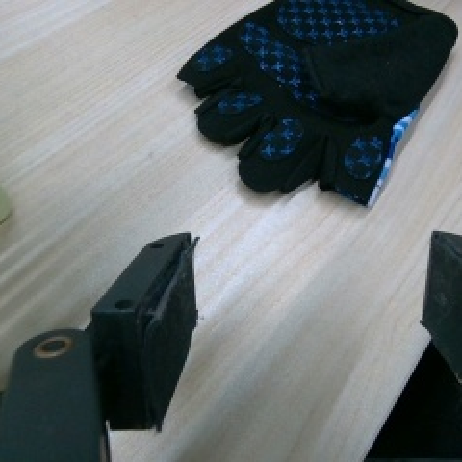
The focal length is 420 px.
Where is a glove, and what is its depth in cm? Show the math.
Location: (314, 76)
Edge pixels: (217, 36), (403, 130)
Size in the image = √((403 − 217)² + (130 − 36)²) = 208 px
True size ≈ 8.4 cm
Depth = focal length × true size / size in the image = 420 × 8.4 / 208 = 17.0 cm
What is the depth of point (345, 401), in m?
0.115
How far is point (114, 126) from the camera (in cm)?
15.4
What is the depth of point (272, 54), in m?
0.171
